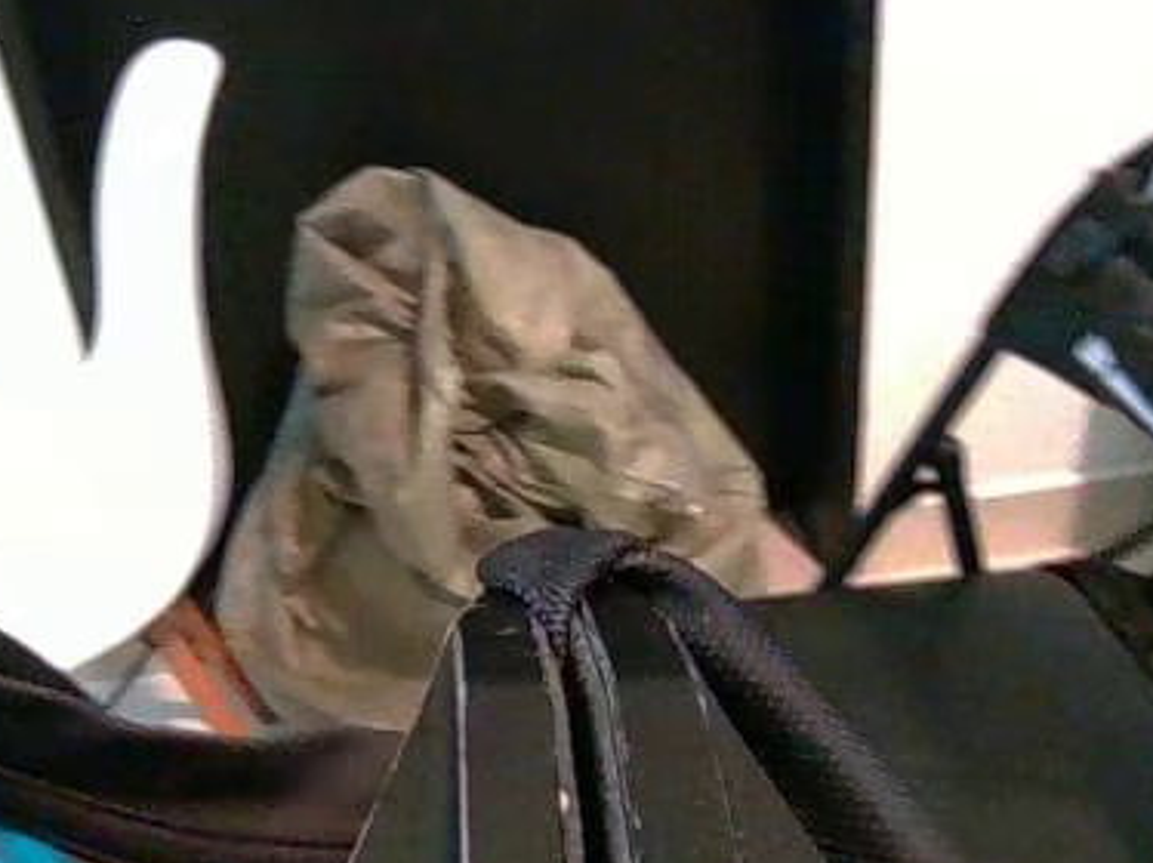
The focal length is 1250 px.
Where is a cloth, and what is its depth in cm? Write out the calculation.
Position in the image: (485, 396)
Edges: (282, 427), (758, 531)
Size in pixels = √((758 − 282)² + (531 − 427)²) = 487 px
True size ≈ 44.5 cm
Depth = focal length × true size ÷ size in pixels = 1250 × 44.5 ÷ 487 = 114.2 cm
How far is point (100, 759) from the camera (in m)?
0.134
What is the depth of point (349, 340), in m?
1.107
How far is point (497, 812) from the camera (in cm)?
7.6
